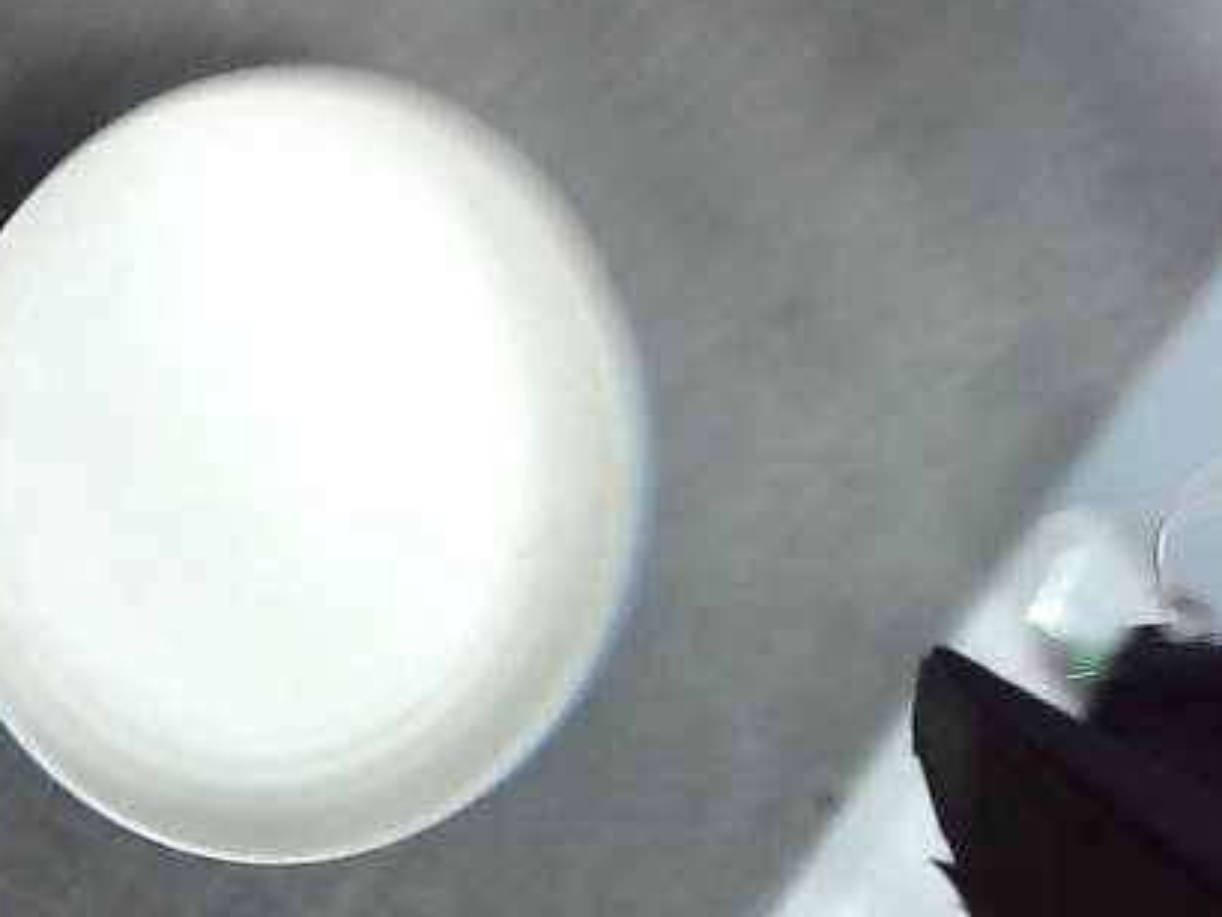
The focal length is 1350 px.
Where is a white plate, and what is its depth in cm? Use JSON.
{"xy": [288, 458], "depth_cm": 37.3}
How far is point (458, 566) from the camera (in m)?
0.39
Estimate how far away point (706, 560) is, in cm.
43.7
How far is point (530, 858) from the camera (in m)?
0.40
